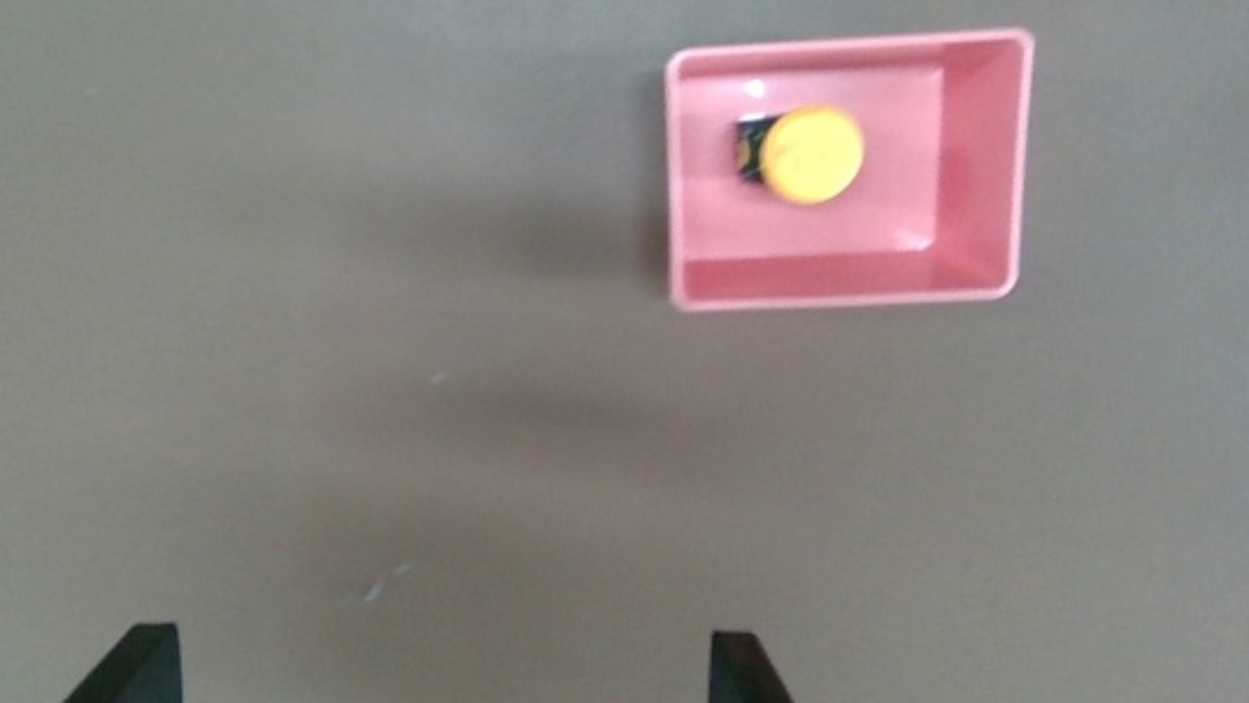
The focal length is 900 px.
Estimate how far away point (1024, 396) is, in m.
0.459
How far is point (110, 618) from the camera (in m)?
0.531
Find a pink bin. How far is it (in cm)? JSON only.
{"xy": [922, 229], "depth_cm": 44.1}
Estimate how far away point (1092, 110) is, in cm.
42.4
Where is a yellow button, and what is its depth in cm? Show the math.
Pixel: (815, 145)
Edges: (761, 154), (861, 154)
Apparent size = 861 − 761 = 100 px
Physical size ≈ 4.0 cm
Depth = focal length × physical size / apparent size = 900 × 4.0 / 100 = 36.0 cm
